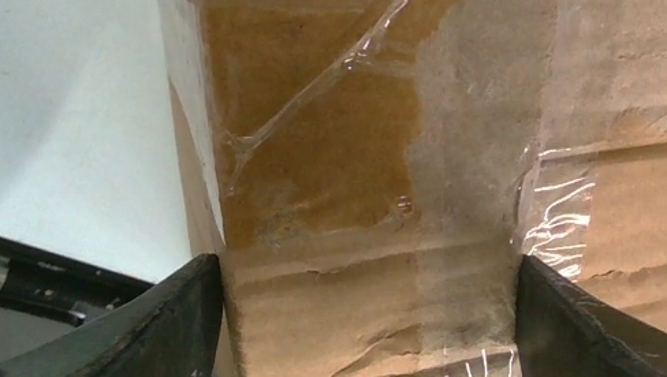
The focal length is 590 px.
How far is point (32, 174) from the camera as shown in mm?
290

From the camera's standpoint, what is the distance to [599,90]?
0.129 m

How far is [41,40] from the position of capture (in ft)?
0.892

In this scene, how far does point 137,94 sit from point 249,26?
0.211 m

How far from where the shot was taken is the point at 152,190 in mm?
314

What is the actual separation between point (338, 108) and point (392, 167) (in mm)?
17

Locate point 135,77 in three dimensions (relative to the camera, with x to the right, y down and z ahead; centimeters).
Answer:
(-9.4, -5.4, 29.1)

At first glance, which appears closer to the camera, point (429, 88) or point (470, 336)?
point (429, 88)

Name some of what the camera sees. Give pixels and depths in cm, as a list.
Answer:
- cardboard (342, 141): 11.3 cm

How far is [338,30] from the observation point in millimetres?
105

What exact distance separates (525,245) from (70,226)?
0.246m

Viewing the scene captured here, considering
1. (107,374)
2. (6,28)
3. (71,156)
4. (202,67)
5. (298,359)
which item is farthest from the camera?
(71,156)

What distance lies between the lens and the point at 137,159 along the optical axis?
0.306 meters

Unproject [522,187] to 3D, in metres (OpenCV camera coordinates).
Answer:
(0.043, 0.000, 0.130)

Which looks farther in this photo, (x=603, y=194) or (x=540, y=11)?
(x=603, y=194)

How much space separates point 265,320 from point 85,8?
209mm

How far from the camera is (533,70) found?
12.1 centimetres

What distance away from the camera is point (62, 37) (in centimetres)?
27.5
